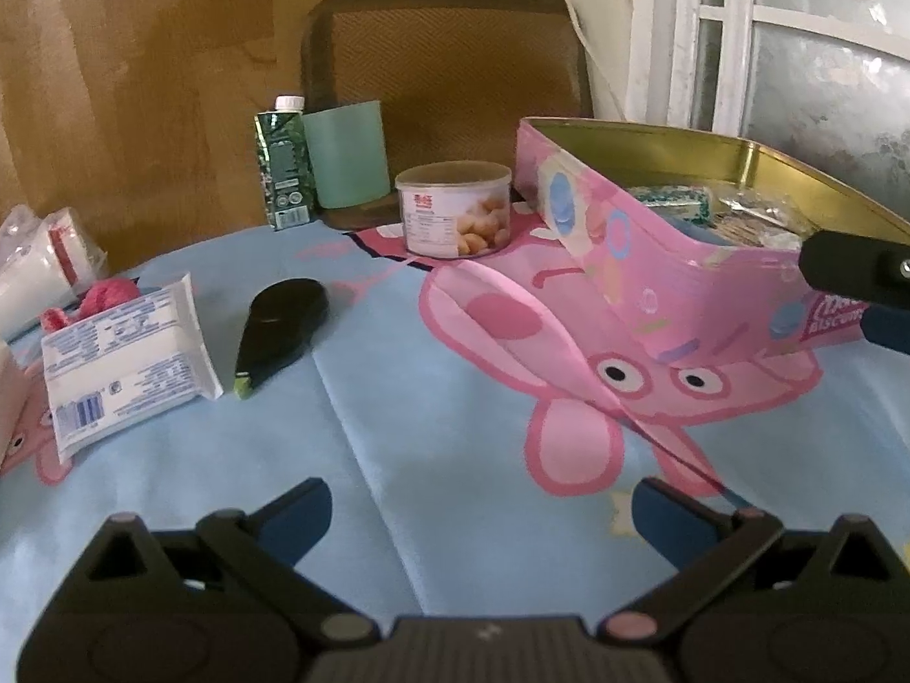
1. If you swept your gaze across the photo from one side edge to the other, which edge, right or left, should you start from to reach the eggplant as early as possible?
(A) left (B) right
A
2. Compared with the eggplant, does the green cup need the focus ring turned more toward minimum focus?
(A) yes (B) no
B
3. If we cropped this photo down to only its left half, would the eggplant still be in it?
(A) yes (B) no
A
4. A robot must reject the incorrect claim about distance to the camera. Which does it reject: the eggplant is nearer or the green cup is nearer?
(A) the green cup is nearer (B) the eggplant is nearer
A
5. To put the green carton at <283, 165> dead centre, is aiming the camera a bit more to the right the correct fix?
(A) no (B) yes
A
